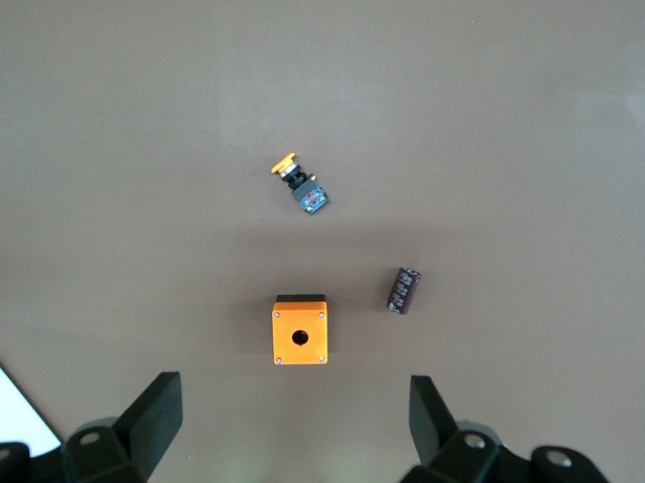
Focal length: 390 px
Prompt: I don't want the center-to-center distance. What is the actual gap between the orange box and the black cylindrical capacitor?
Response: 91 millimeters

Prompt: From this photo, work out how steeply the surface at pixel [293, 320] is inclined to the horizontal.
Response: 9 degrees

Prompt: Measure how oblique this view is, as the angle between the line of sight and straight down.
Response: 12 degrees

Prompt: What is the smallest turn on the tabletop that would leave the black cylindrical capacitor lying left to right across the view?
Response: 73 degrees

